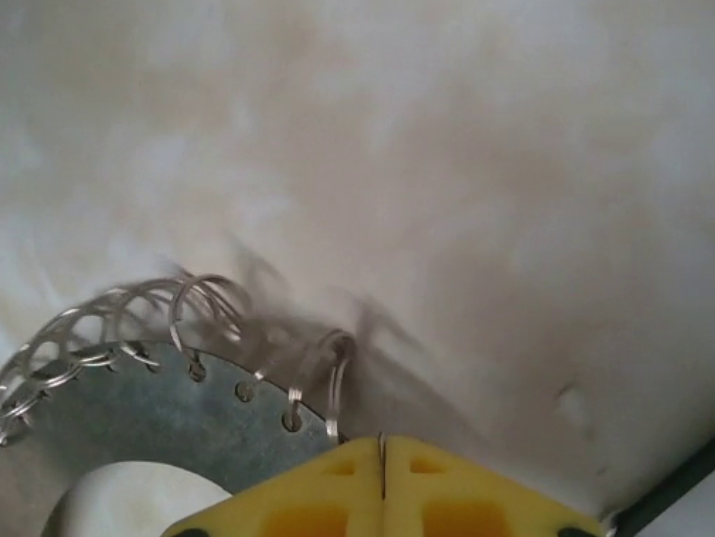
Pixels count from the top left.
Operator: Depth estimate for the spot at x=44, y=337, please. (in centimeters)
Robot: 14.5
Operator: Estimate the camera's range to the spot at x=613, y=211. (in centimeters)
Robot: 10.8
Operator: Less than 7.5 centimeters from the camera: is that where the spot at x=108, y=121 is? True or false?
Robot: false
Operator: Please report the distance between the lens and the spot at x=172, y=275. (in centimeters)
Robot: 13.7
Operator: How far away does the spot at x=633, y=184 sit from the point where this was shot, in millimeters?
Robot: 107
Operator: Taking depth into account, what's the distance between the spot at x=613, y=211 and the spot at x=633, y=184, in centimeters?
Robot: 0.6
